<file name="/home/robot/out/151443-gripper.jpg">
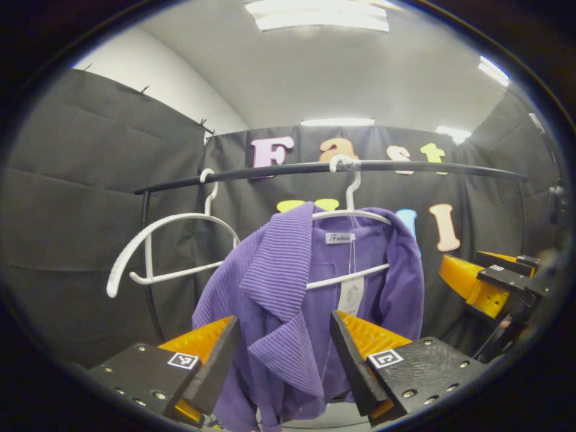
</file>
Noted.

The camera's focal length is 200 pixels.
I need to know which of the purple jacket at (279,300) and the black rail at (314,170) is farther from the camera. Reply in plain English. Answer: The black rail is further away.
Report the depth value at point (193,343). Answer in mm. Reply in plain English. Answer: Close to 82 millimetres.
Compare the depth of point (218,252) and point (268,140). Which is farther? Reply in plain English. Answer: Point (268,140) is further.
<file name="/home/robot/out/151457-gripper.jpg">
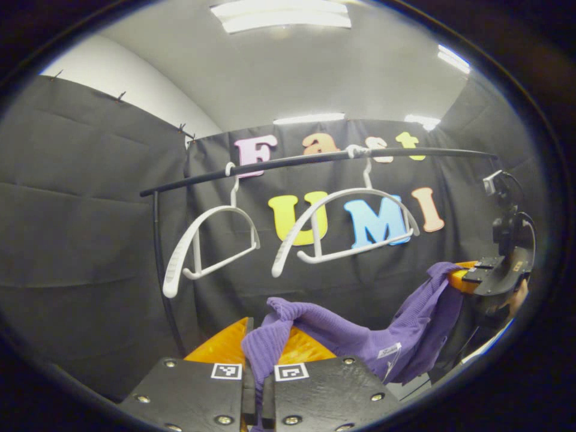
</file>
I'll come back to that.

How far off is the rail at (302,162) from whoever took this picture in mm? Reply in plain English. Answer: About 335 millimetres from the camera.
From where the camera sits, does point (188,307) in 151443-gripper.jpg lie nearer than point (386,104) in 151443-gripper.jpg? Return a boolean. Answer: true
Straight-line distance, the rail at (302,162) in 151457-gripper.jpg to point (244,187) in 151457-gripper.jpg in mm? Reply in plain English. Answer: Around 822 millimetres, point to point.
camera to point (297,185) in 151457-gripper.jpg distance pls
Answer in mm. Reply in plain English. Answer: I'd say 1091 millimetres.
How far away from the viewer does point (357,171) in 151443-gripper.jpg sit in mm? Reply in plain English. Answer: That's 288 millimetres.
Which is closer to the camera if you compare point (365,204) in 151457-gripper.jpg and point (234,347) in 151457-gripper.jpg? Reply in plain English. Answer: Point (234,347) in 151457-gripper.jpg, I think.
